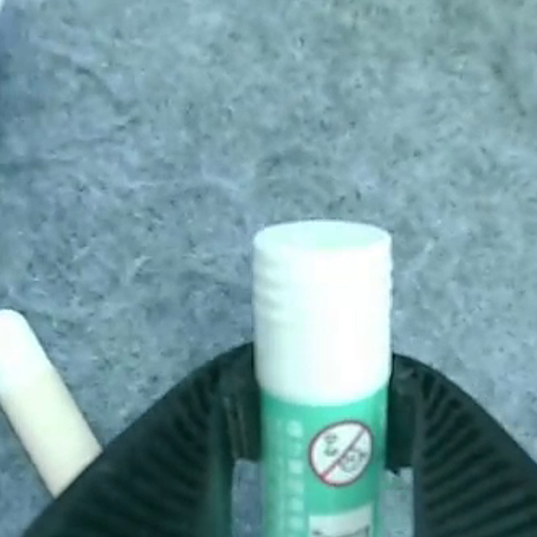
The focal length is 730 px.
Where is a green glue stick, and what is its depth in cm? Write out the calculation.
Position in the image: (322, 302)
Opposite edges: (263, 420), (385, 420)
Apparent size = 385 - 263 = 122 px
Real size ≈ 1.9 cm
Distance = focal length * real size / apparent size = 730 * 1.9 / 122 = 11.4 cm
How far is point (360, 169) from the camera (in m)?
0.156
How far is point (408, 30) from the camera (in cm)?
15.4
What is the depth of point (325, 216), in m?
0.156
